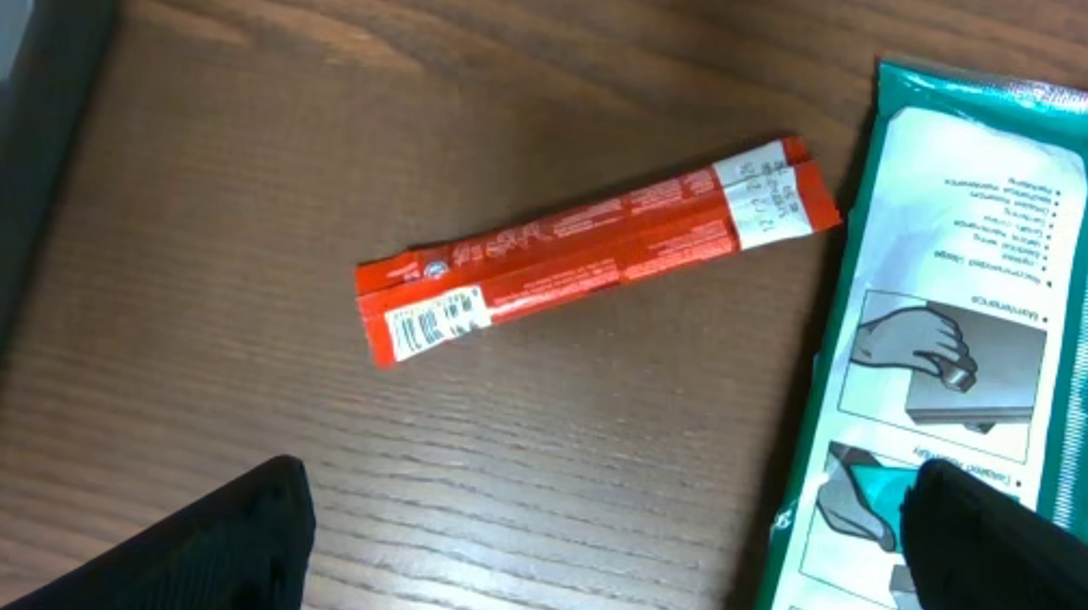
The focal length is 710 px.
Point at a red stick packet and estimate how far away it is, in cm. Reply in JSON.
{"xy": [598, 249], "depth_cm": 22.8}
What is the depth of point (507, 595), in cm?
22.5
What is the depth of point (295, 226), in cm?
23.5
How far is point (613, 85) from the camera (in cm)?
24.2
